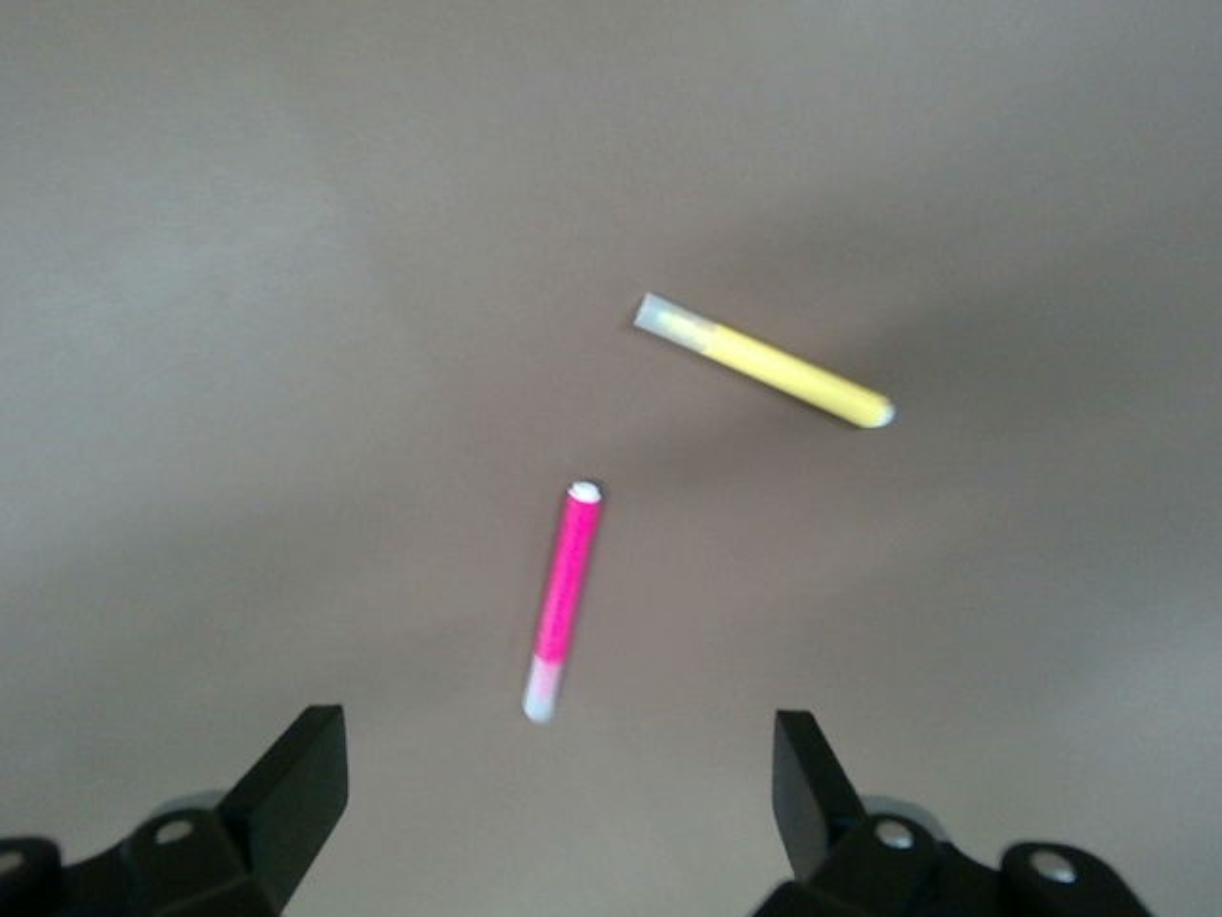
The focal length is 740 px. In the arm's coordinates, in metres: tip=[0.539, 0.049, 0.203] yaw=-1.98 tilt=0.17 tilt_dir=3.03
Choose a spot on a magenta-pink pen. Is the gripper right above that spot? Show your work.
Magenta-pink pen: pixel (583, 497)
Spot straight below the gripper: (566, 468)
Offset right in the picture ≈ 0.008 m
Offset up in the picture ≈ -0.013 m
Picture right, in the arm's axes = (cos(yaw), sin(yaw)) = (cos(-1.98), sin(-1.98)) = (-0.398, -0.917)
Picture up, in the arm's axes = (-sin(yaw), cos(yaw)) = (0.917, -0.398)
Move = offset right × picture right + offset up × picture up = 0.008 × (-0.398, -0.917) + (-0.013) × (0.917, -0.398) = (-0.015, -0.002) m
Goal = tip + move = (0.539, 0.049) + (-0.015, -0.002) = (0.524, 0.047) m
Length of the move = √((-0.015)² + (-0.002)²) = 0.015 m
Lined up (within 0.02 m)? 0.015 < 0.02, so yes
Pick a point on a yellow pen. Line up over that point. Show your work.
Yellow pen: pixel (867, 409)
Spot straight below the gripper: (566, 468)
Offset right in the picture ≈ 0.144 m
Offset up in the picture ≈ 0.028 m
Picture right, in the arm's axes = (cos(yaw), sin(yaw)) = (cos(-1.98), sin(-1.98)) = (-0.398, -0.917)
Picture up, in the arm's axes = (-sin(yaw), cos(yaw)) = (0.917, -0.398)
Move = offset right × picture right + offset up × picture up = 0.144 × (-0.398, -0.917) + 0.028 × (0.917, -0.398) = (-0.032, -0.143) m
Goal = tip + move = (0.539, 0.049) + (-0.032, -0.143) = (0.507, -0.094) m
Length of the move = √((-0.032)² + (-0.143)²) = 0.147 m
Lined up already (within 0.02 m)? 0.147 ≥ 0.02, so no
